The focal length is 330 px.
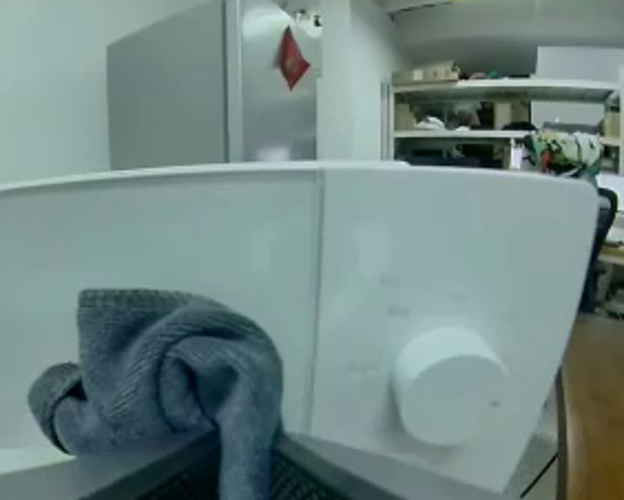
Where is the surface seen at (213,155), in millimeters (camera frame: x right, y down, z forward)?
(-247, -245, 814)

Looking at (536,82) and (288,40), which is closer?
(288,40)

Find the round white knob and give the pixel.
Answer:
(445, 386)

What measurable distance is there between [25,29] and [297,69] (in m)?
0.90

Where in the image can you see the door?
[100,284]

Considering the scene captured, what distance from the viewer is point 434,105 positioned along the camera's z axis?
3240 mm

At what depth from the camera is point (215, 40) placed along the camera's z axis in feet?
2.44

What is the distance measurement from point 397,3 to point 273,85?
2.94 metres

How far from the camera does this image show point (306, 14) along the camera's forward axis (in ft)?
5.17

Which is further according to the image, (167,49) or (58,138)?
(58,138)

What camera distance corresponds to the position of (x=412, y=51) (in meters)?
3.40

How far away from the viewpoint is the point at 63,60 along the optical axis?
2.782 feet

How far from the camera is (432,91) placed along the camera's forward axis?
2858 mm

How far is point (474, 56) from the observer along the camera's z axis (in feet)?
10.91

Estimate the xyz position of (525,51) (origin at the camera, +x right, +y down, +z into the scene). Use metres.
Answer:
(2.276, -2.046, 3.012)

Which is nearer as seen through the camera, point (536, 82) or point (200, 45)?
point (200, 45)

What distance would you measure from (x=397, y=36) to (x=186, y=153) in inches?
132.18

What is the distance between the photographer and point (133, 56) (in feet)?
2.80

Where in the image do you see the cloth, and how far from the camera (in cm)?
(175, 359), 9.6 cm

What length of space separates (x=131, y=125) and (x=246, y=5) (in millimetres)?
494
